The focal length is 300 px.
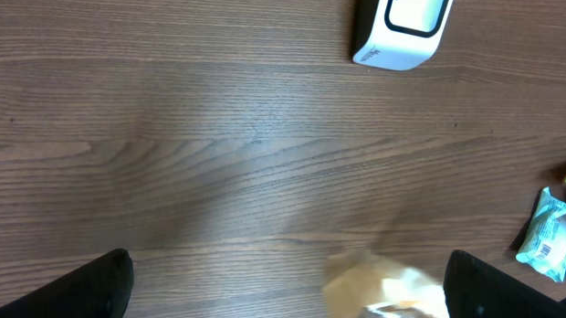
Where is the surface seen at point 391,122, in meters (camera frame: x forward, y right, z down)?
(0.403, 0.147, -0.049)

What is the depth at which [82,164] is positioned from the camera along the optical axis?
0.320 meters

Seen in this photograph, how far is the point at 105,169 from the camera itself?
0.325 meters

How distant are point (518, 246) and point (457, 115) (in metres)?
0.241

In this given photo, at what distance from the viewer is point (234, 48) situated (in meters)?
0.351

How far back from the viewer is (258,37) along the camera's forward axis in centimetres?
35.7

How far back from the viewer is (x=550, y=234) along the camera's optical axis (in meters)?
0.436

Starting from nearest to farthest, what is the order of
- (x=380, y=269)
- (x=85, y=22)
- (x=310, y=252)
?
(x=85, y=22) → (x=310, y=252) → (x=380, y=269)

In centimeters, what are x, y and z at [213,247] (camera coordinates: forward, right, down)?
(35.6, -8.4, 10.6)

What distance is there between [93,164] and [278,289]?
0.866 feet

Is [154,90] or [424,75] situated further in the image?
[424,75]

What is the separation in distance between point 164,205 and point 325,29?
0.291 m

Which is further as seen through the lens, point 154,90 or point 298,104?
point 298,104

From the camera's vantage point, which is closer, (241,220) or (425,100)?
(241,220)

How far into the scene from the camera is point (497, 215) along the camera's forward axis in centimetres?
45.4

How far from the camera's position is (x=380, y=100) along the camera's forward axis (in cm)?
39.8

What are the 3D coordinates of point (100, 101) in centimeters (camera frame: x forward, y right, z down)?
(32.1, -19.8, -6.2)

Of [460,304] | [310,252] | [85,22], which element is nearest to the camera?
[460,304]

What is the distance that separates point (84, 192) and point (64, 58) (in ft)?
0.468

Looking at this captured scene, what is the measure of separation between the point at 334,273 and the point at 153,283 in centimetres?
22.6

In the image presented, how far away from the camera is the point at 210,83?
1.137 ft

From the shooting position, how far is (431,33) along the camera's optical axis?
33.6cm

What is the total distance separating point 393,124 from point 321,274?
224 mm
